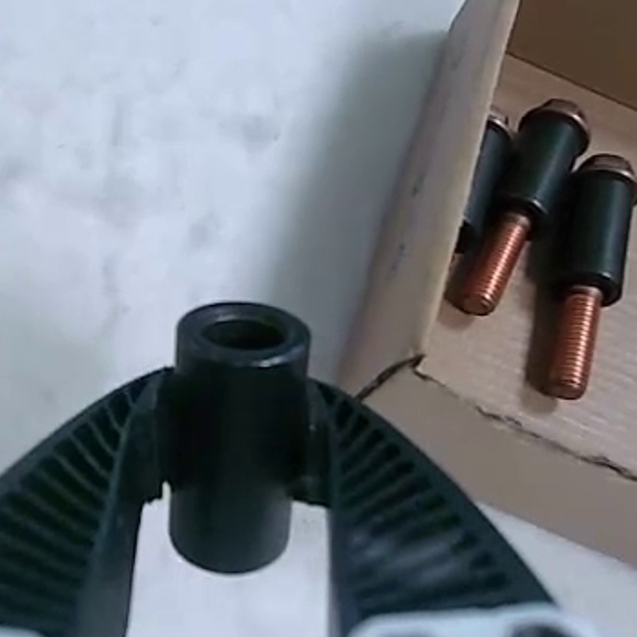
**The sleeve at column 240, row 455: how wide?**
2.2 cm or so.

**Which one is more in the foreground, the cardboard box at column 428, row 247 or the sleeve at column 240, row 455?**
The closer one is the sleeve.

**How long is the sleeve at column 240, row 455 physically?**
It measures roughly 4.2 cm.

